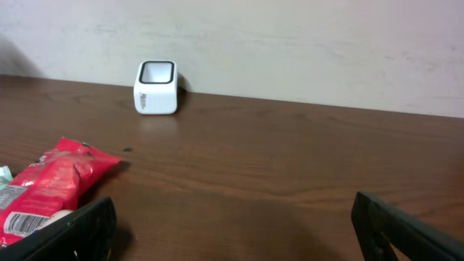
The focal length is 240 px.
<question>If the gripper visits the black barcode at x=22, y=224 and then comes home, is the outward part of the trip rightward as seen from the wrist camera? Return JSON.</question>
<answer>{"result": "no"}</answer>
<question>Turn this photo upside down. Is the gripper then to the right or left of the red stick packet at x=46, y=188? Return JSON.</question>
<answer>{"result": "left"}</answer>
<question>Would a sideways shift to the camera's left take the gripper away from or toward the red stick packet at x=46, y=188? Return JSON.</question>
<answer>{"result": "toward"}</answer>
